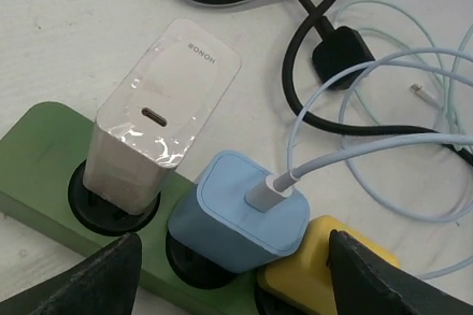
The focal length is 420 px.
From one end to the other, the white charger is roughly 0.073 m.
The breadth of the white charger is about 0.028 m.
From the white charger at column 149, row 122 to the green power strip at column 28, row 168 it is 0.069 m.
Between the white charger and the green power strip, the one closer to the camera is the white charger.
